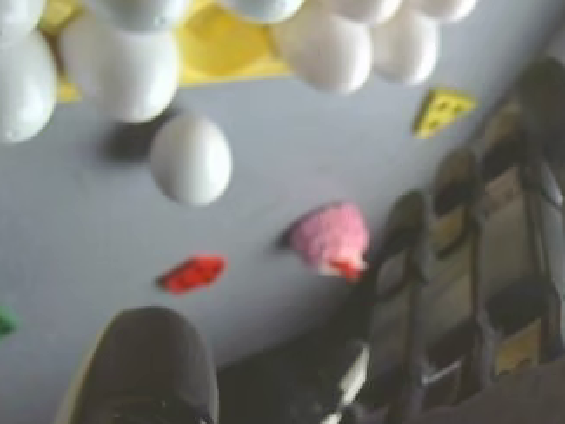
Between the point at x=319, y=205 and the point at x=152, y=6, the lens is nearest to the point at x=152, y=6.
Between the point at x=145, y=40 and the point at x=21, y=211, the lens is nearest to the point at x=145, y=40.
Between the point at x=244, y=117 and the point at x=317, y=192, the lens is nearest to the point at x=244, y=117.
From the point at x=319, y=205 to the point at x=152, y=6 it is 12.3 inches.
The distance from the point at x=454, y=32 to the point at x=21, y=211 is 10.5 inches.
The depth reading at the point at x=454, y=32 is 14.0 inches.
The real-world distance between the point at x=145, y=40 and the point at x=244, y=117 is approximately 5.4 inches.
